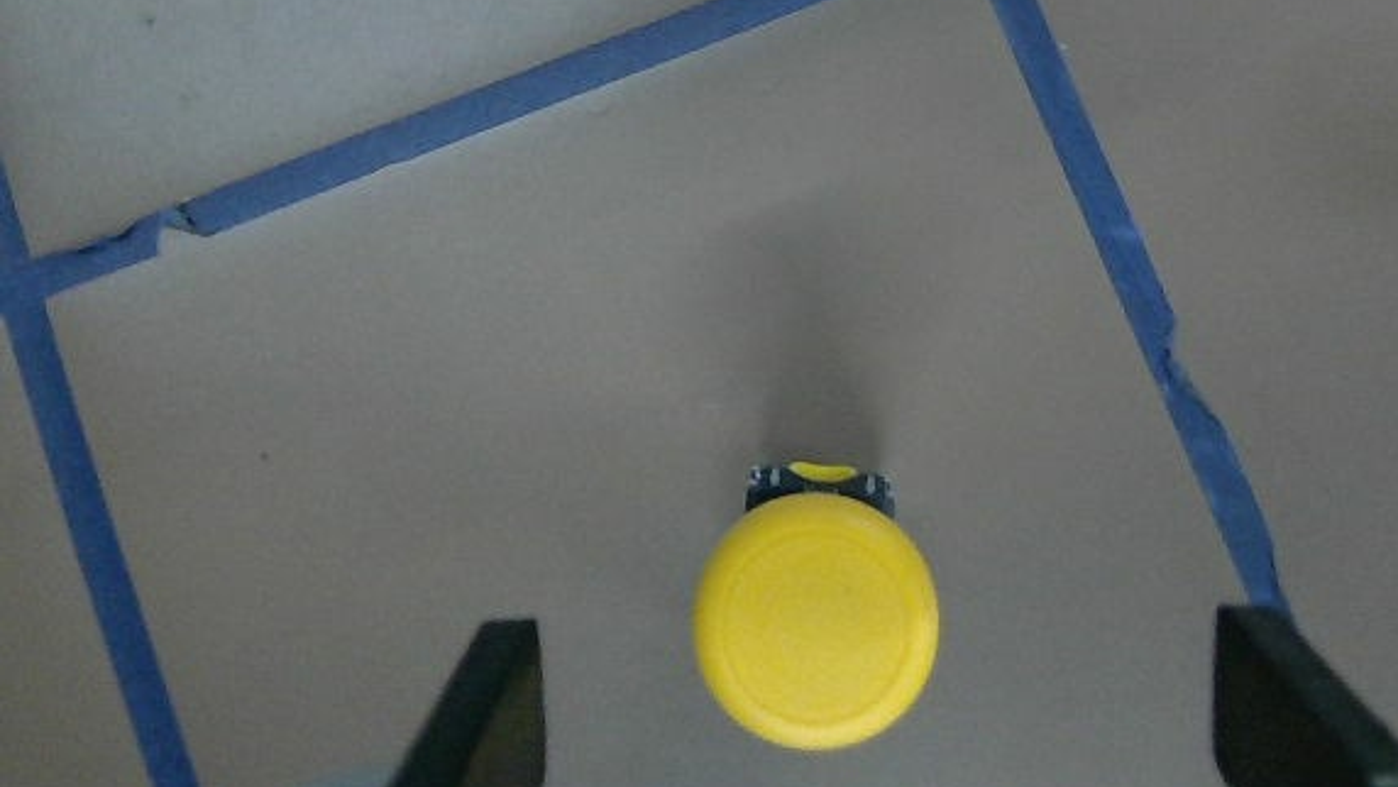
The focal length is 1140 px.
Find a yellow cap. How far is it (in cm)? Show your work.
Pixel: (817, 612)
Edge pixels: (816, 494), (816, 749)
Apparent size = 749 - 494 = 255 px
Real size ≈ 3.9 cm
Distance from the camera = focal length · real size / apparent size = 1140 · 3.9 / 255 = 17.4 cm
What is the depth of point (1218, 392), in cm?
25.4
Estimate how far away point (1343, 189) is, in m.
0.258
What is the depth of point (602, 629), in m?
0.253
